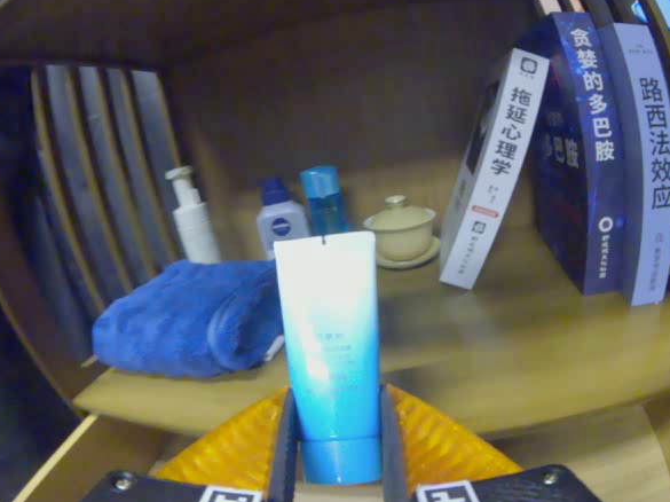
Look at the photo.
Query: Someone wants to drag the tube to the books. Do they drag it right or left in the picture?
Result: Right
Query: Vertically in the frame, which direction is the royal-blue towel located at (188, 321) from the books: down or up?
Result: Down
Query: Toward the cream lidded cup: must the royal-blue towel located at (188, 321) shift left or right in the frame?
Result: Right
Query: With respect to the royal-blue towel located at (188, 321), is the translucent blue bottle located at (323, 201) on the right or the left as seen in the photo?
Result: Right
